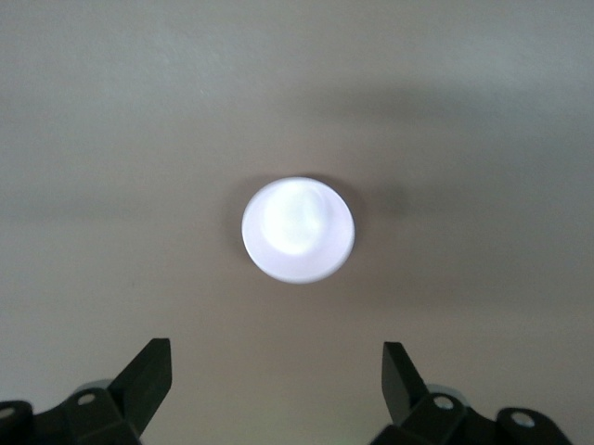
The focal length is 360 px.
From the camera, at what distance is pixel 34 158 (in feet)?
1.316

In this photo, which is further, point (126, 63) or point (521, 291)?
point (521, 291)

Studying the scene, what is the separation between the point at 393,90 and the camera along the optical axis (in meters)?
0.377

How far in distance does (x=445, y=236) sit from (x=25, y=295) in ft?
1.769

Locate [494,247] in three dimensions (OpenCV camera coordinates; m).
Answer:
(0.239, 0.025, 0.439)

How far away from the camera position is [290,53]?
0.365 meters

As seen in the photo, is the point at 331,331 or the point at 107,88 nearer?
the point at 107,88

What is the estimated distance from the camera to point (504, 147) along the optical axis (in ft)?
1.305

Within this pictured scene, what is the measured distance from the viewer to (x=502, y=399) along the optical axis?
519mm

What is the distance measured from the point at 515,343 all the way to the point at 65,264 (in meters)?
0.601

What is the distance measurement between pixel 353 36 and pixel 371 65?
3.4cm

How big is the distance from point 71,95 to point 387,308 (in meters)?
0.442

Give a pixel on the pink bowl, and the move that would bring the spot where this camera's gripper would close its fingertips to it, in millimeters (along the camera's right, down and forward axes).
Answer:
[298,230], offset (9, -58, 262)

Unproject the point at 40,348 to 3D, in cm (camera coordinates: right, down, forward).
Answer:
(-35.7, 16.8, 49.1)

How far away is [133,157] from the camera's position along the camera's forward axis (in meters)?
0.401

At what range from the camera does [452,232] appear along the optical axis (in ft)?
1.420

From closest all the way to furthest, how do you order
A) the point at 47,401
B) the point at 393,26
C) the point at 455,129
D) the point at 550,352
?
the point at 393,26 < the point at 455,129 < the point at 550,352 < the point at 47,401

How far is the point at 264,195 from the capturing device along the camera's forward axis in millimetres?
397
